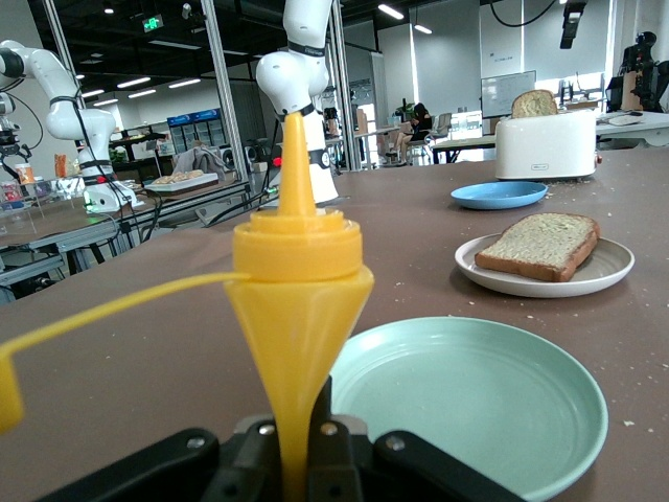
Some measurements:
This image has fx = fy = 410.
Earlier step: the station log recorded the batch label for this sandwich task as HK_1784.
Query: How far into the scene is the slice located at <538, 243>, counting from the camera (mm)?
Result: 517
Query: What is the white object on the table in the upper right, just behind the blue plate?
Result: It is a toaster with a slice of bread sticking out of the top.
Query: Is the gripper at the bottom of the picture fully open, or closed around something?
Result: Closed around something
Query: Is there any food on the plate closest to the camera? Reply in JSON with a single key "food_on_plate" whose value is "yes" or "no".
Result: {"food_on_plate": "no"}
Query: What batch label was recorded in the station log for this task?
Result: The recorded batch label was HK_1784.
